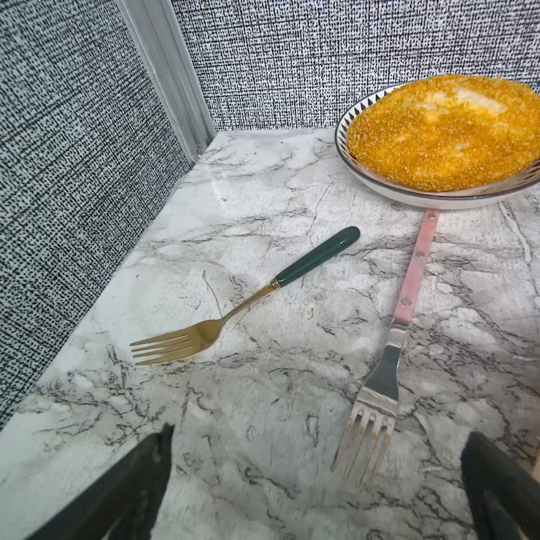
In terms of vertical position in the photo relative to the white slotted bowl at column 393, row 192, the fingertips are further down.
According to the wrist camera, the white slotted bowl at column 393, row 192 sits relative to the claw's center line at 35 millimetres up.
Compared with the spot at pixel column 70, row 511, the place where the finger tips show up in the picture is higher.
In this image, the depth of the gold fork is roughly 217 millimetres.
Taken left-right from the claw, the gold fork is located 92 millimetres left.
